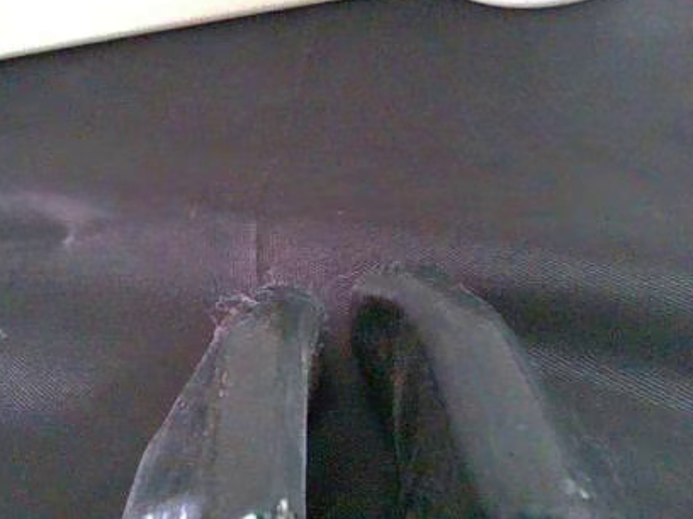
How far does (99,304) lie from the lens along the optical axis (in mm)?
114

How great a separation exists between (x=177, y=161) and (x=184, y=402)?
72 mm

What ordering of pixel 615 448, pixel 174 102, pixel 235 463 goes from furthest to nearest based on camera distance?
pixel 174 102 > pixel 615 448 > pixel 235 463

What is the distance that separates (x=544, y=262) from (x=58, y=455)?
78 millimetres

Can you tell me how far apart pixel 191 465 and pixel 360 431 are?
0.125 feet

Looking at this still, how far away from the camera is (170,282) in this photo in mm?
114

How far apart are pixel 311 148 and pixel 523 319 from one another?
49 mm

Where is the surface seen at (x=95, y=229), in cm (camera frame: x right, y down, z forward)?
(-4.6, -0.5, 12.2)

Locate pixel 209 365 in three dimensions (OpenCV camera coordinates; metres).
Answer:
(-0.014, 0.011, 0.068)

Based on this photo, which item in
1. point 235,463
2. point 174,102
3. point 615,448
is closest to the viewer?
point 235,463

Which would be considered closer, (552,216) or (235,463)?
(235,463)

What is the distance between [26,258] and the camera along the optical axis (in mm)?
120

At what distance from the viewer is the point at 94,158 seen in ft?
0.43

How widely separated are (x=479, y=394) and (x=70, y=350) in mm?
73

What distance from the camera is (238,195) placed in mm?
123

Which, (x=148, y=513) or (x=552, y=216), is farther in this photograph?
(x=552, y=216)

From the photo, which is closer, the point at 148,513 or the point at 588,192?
the point at 148,513

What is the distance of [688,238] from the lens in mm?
108

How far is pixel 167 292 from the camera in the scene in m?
0.11

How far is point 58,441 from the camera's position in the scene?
0.330ft

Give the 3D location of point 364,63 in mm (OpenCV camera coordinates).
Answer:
(3, -38, 134)

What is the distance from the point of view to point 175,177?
127mm
